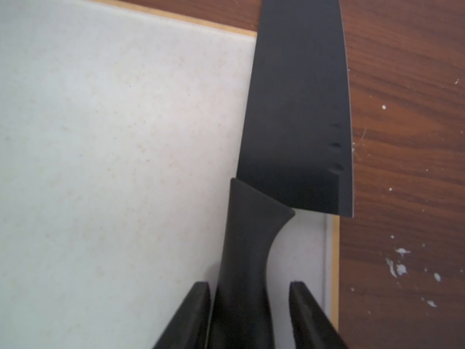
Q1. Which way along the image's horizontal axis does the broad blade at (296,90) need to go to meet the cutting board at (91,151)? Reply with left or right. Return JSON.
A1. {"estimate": "left"}

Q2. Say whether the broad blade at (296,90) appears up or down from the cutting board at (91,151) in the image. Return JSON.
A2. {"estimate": "up"}

